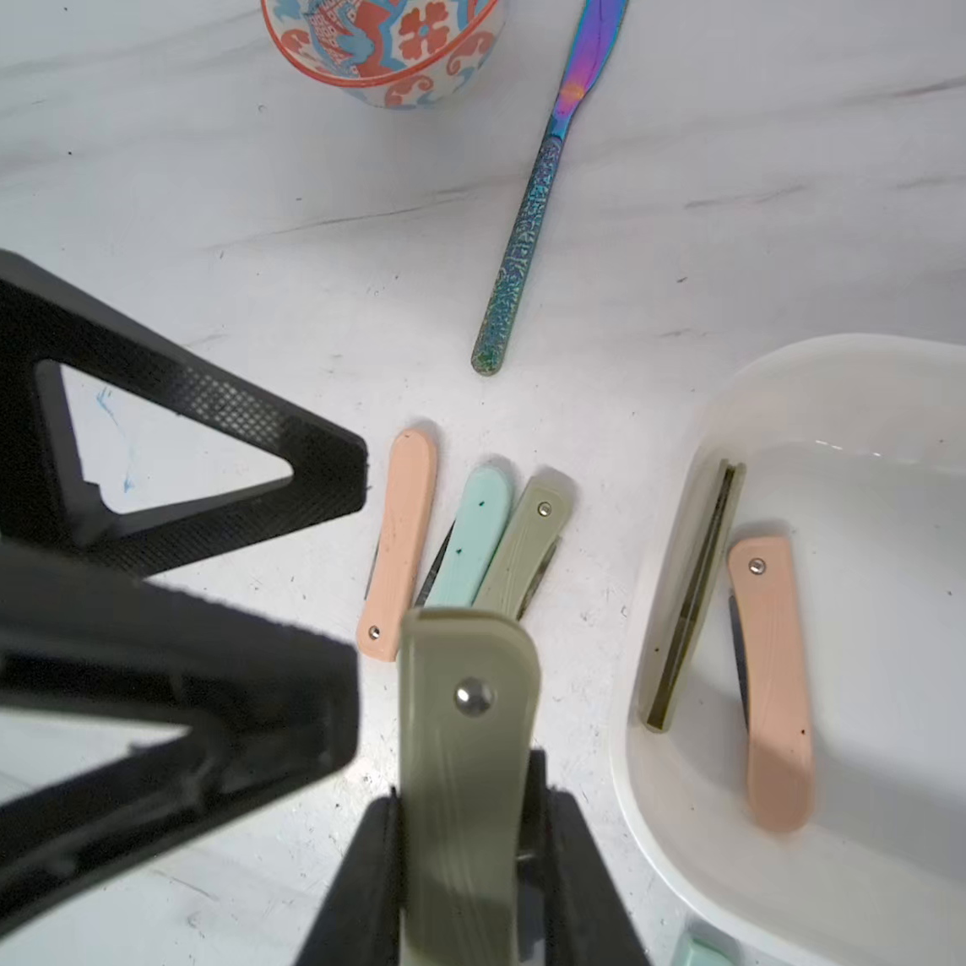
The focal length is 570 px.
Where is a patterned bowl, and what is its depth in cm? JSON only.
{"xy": [392, 44], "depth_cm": 28.4}
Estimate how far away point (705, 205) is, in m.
0.244
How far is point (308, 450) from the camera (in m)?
0.116
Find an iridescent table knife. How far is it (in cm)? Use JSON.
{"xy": [535, 192], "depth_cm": 26.0}
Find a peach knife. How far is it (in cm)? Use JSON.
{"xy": [772, 686], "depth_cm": 20.9}
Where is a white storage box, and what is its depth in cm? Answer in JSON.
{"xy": [911, 386], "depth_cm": 17.4}
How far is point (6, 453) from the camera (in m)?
0.109
